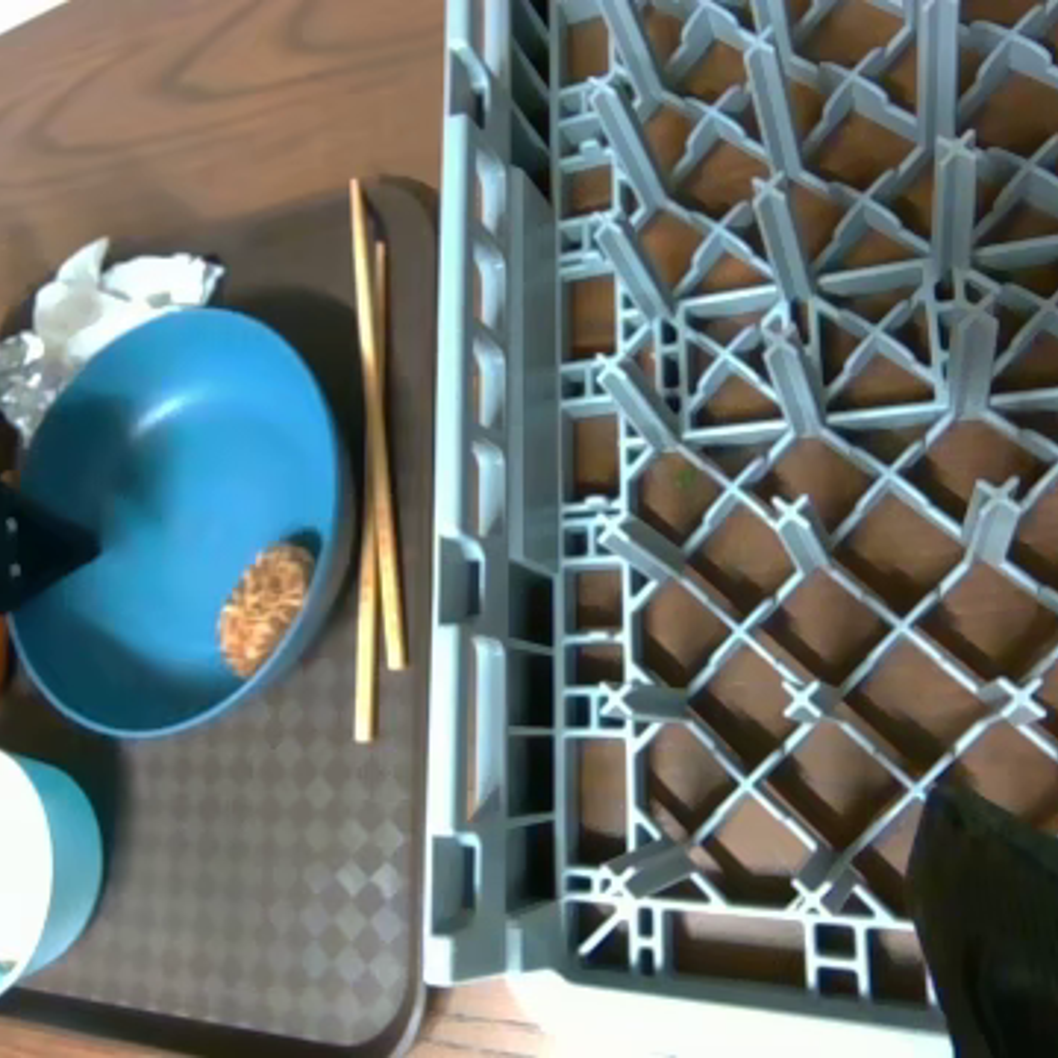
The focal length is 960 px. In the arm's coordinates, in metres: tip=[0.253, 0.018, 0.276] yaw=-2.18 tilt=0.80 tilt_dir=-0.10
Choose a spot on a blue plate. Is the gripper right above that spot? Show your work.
Blue plate: pixel (186, 456)
Spot straight below the gripper: (789, 800)
Offset right in the picture ≈ -0.284 m
Offset up in the picture ≈ 0.166 m
Picture right, in the arm's axes = (cos(yaw), sin(yaw)) = (cos(-2.18), sin(-2.18)) = (-0.572, -0.820)
Picture up, in the arm's axes = (-sin(yaw), cos(yaw)) = (0.820, -0.572)
Move = offset right × picture right + offset up × picture up = -0.284 × (-0.572, -0.820) + 0.166 × (0.820, -0.572) = (0.299, 0.138) m
New position = tip + move = (0.253, 0.018) + (0.299, 0.138) = (0.552, 0.156) m
Distance to move = √(0.299² + 0.138²) = 0.329 m
Lined up (within 0.02 m)? 0.329 ≥ 0.02, so no
